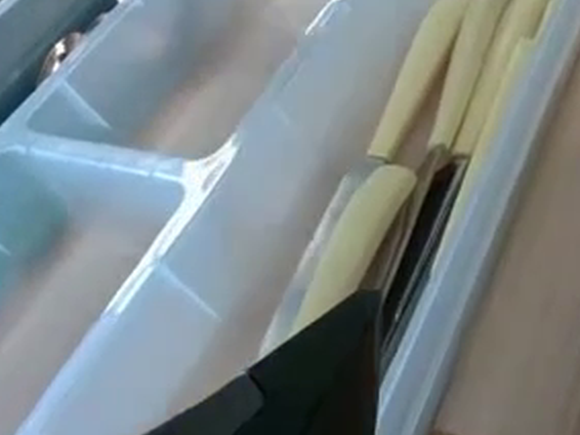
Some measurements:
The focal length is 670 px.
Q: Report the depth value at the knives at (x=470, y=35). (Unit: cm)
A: Around 29.9 cm.
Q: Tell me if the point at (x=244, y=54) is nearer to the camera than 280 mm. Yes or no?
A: No.
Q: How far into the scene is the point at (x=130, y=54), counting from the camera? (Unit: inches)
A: Around 14.4 in.
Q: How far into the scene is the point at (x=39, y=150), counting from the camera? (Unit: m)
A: Around 0.322 m.
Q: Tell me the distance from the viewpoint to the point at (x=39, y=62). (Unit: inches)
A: Around 17.7 in.
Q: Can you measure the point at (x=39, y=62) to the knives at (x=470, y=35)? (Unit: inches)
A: Around 11.0 in.
